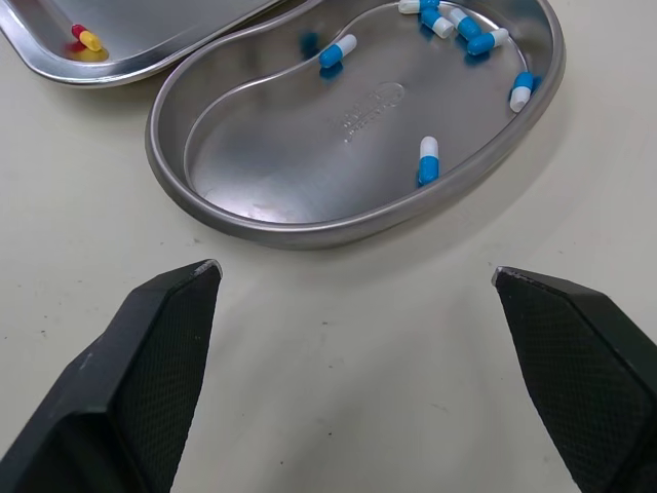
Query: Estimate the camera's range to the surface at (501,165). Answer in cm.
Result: 16.1 cm
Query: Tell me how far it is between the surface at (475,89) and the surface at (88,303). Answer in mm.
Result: 180 mm
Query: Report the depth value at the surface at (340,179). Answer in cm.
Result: 16.1 cm
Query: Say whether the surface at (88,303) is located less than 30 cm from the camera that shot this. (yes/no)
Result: yes
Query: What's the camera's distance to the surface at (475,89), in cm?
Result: 17.7 cm
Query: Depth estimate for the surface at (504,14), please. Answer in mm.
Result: 185 mm
